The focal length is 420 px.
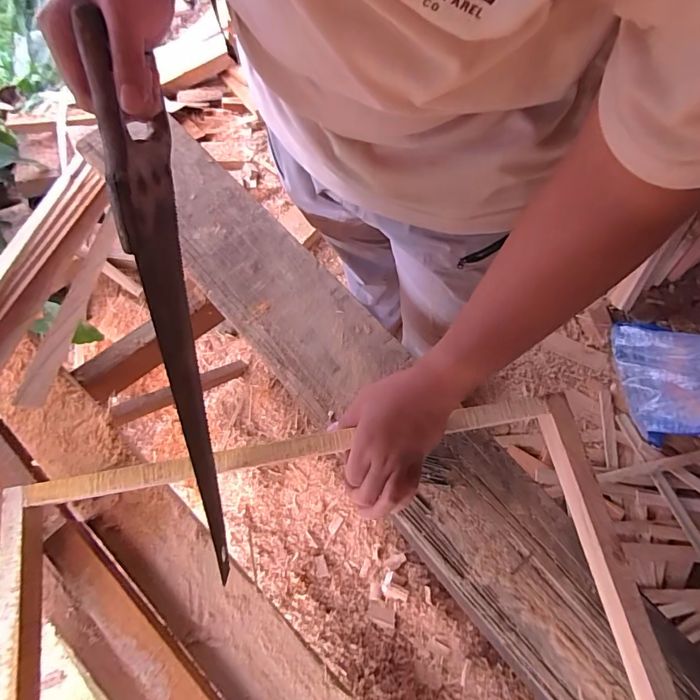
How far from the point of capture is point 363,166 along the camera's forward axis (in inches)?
18.16

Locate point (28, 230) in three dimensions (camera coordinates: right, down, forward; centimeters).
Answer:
(-56.9, -21.2, 75.1)

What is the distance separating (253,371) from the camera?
1.074 m

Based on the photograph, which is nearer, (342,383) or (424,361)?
(424,361)

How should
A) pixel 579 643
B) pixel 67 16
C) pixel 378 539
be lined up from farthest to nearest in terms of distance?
pixel 378 539 > pixel 579 643 > pixel 67 16

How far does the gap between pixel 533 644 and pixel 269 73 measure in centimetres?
62.5

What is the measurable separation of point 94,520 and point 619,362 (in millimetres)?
1260

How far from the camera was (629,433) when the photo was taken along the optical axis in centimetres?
110.0

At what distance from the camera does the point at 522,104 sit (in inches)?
12.69

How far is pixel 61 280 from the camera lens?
70.5cm

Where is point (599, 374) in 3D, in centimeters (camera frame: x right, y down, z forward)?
(69.9, 6.9, 118.8)

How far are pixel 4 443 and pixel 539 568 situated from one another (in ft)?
2.241

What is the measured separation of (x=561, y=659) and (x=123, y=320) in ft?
3.713

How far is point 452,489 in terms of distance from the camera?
1.681 feet

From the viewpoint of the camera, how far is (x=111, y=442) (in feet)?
1.802

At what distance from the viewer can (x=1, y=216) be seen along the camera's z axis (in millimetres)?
1186

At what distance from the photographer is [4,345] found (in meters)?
0.562

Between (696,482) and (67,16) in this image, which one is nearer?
(67,16)

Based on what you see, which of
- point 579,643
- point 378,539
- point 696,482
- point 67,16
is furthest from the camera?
point 696,482

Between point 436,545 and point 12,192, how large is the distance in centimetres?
156.5

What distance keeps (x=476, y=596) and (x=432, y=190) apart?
0.449 meters

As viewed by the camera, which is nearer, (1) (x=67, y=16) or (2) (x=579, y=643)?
(1) (x=67, y=16)

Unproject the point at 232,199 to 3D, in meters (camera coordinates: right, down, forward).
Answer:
(-0.184, -0.236, 0.665)
